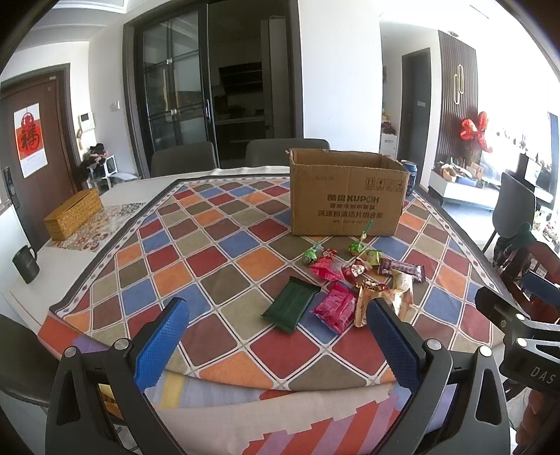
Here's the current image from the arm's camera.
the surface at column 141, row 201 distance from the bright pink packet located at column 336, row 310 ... 0.748m
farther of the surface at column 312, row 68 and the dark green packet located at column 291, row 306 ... the surface at column 312, row 68
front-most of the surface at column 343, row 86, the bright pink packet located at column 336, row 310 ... the bright pink packet located at column 336, row 310
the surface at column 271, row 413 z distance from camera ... 0.176m
